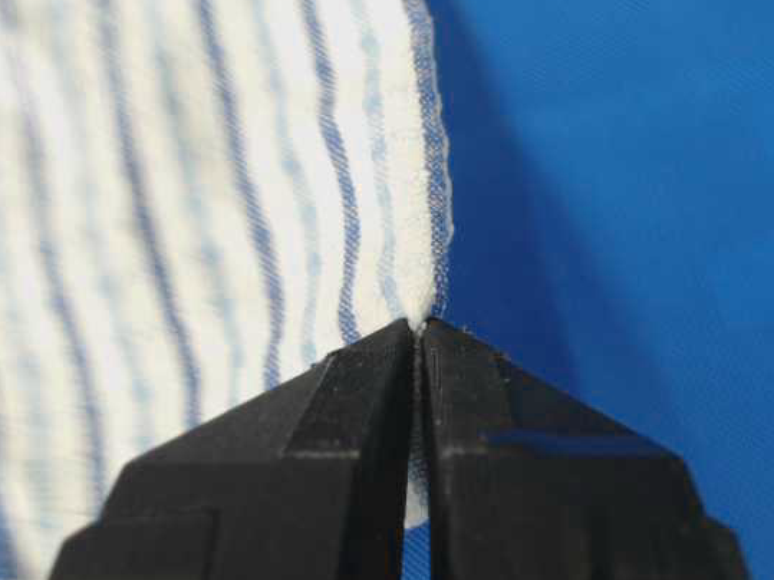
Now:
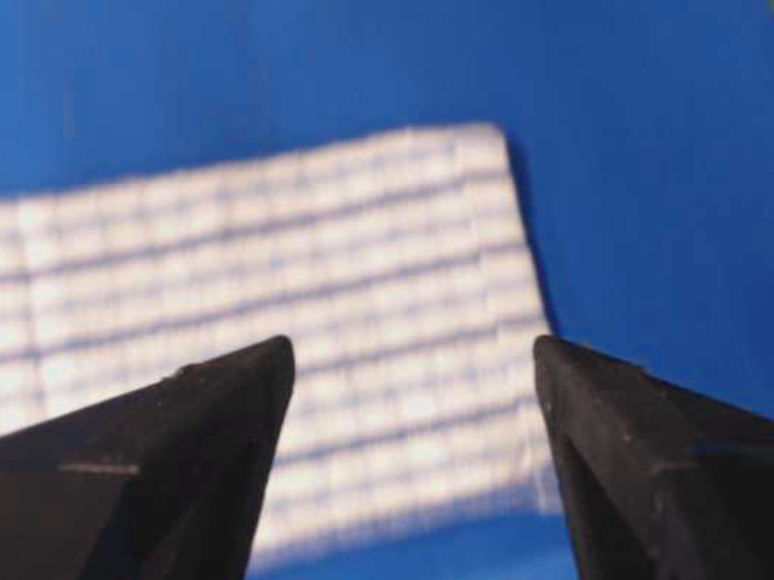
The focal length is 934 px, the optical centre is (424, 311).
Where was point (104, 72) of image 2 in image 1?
out of view
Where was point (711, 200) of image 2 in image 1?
out of view
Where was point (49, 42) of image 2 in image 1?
out of view
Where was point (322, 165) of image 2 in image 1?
out of view
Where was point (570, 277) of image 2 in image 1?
out of view
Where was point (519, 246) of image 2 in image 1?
out of view
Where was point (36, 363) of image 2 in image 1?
out of view
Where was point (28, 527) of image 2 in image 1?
on the gripper
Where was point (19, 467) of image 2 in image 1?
on the gripper
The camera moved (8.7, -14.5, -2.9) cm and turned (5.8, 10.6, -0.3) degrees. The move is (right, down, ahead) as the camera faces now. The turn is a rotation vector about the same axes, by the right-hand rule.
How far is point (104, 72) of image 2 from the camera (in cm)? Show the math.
In image 1: out of view, so can't triangulate
Estimated depth ≈ 32.1 cm
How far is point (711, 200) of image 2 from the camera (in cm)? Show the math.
In image 1: out of view, so can't triangulate
Estimated depth ≈ 32.5 cm
